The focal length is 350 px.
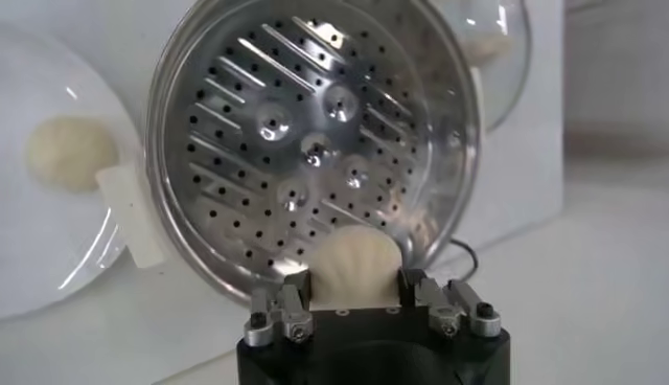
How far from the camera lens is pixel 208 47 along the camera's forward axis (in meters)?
0.288

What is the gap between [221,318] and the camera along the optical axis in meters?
0.511

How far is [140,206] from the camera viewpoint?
0.258 metres

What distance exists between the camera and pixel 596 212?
71.8cm

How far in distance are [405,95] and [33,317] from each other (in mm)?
512

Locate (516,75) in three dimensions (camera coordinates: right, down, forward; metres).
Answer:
(0.324, -0.222, 0.616)

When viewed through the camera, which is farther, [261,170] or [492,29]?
[492,29]

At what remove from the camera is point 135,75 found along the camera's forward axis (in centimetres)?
40.1

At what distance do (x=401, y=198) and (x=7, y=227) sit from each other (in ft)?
1.467

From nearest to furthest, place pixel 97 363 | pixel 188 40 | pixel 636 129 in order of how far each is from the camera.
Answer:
pixel 188 40 → pixel 97 363 → pixel 636 129

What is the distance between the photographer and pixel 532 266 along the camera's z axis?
0.578 metres

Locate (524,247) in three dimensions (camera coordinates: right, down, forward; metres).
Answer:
(0.346, 0.089, 0.633)

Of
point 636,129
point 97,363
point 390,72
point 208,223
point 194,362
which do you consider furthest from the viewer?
point 636,129

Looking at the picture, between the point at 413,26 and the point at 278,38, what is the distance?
0.126 meters

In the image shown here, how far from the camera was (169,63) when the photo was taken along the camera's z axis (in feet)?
0.756

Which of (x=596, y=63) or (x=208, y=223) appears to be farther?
(x=596, y=63)

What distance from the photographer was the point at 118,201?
9.94 inches

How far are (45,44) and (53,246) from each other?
0.733 feet

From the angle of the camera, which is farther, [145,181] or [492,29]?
[492,29]

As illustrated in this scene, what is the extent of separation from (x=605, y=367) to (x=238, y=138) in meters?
0.463

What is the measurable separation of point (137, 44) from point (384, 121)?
0.982 feet

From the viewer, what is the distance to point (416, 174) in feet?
1.345

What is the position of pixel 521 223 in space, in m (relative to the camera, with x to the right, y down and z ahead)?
(0.379, 0.050, 0.707)
